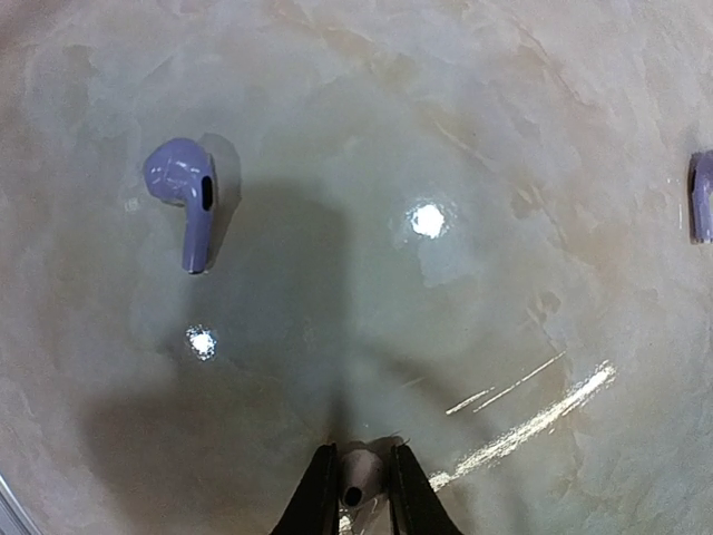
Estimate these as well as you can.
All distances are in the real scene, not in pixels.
The Euclidean distance from the spot at pixel [252, 61] to the spot at pixel [651, 227] measures 12.6 cm.
The Euclidean distance from the spot at pixel [135, 435] to the spot at pixel [263, 401] measures 4.6 cm.
The Euclidean distance from the spot at pixel [495, 33] to the spot at pixel [509, 201] measures 4.9 cm.
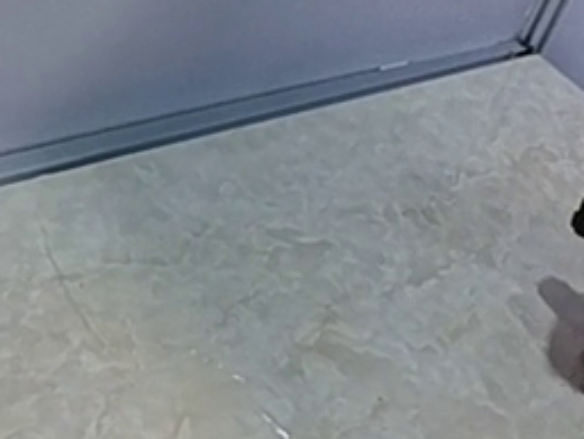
The Euclidean distance from the spot at pixel [87, 3] to the spot at pixel [539, 26] measures 66.4 cm.
The Euclidean distance from the spot at pixel [451, 299] to the spot at pixel [580, 376] measures 11.4 cm.
The Euclidean distance from the spot at pixel [260, 246] to the spot at pixel [382, 264] measures 9.2 cm.
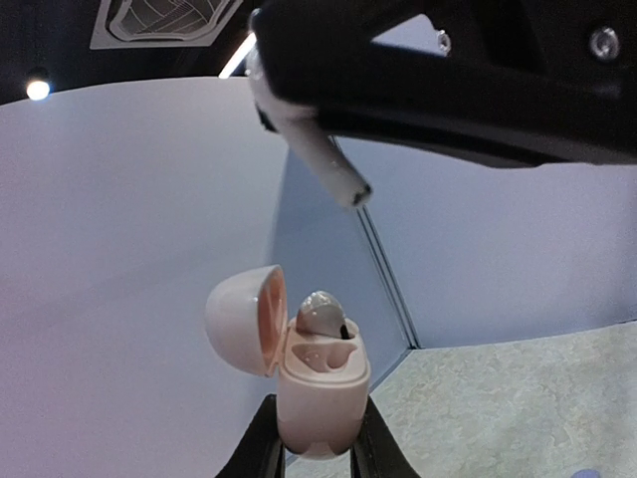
The Euclidean distance from the spot at pixel [391, 454] to the spot at pixel [193, 41] measures 272.5 cm.
The Euclidean distance from the spot at pixel [125, 201] to the spot at pixel [231, 28] measures 229.8 cm.
The Euclidean distance from the spot at pixel [286, 197] to the spot at pixel [334, 276] measures 24.7 cm.
